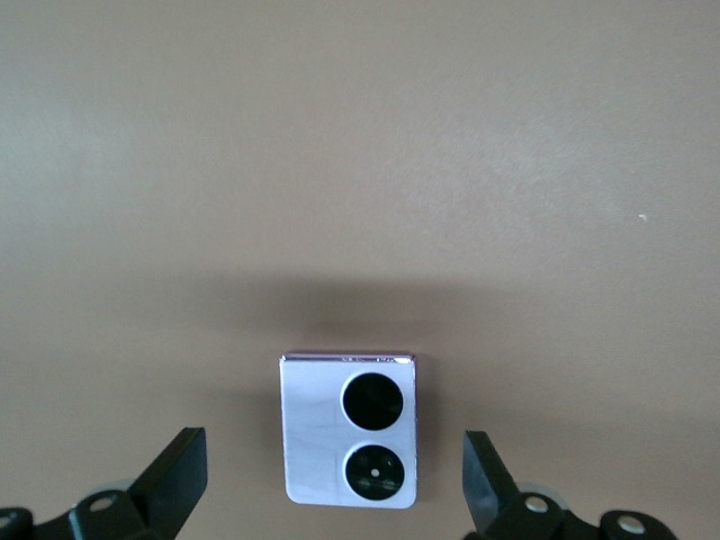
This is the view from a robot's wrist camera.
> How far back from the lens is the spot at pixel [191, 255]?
I'd say 254 millimeters.
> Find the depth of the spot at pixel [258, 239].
About 247 millimeters from the camera.
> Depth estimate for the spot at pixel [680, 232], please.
Its depth is about 217 millimeters.
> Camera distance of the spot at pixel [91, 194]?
The depth is 259 millimeters.
